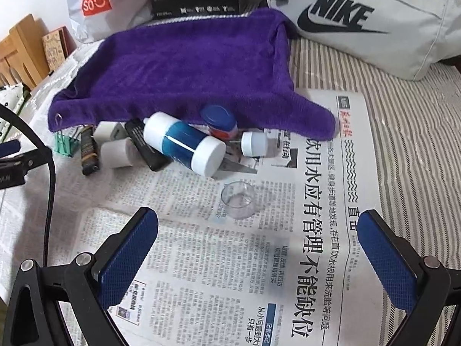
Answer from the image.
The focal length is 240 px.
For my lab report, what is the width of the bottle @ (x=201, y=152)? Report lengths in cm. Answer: 3.3 cm
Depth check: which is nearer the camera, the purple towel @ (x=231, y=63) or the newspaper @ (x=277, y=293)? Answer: The newspaper
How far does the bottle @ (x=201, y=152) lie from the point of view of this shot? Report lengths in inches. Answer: 7.5 in
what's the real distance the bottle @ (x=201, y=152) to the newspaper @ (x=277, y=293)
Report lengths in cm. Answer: 12.8 cm
